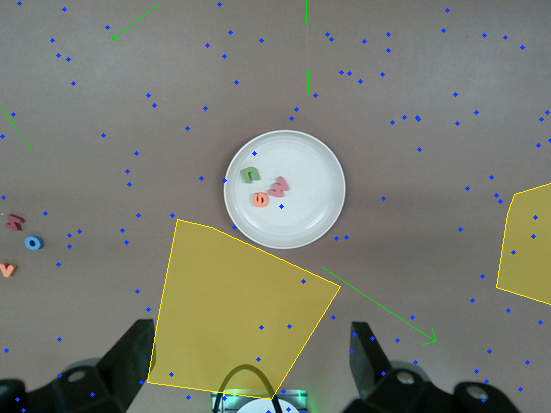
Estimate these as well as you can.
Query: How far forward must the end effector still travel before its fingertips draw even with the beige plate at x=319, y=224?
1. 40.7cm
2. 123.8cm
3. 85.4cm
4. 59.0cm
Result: 1. 40.7cm
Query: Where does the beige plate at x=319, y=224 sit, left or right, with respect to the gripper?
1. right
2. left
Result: 1. right
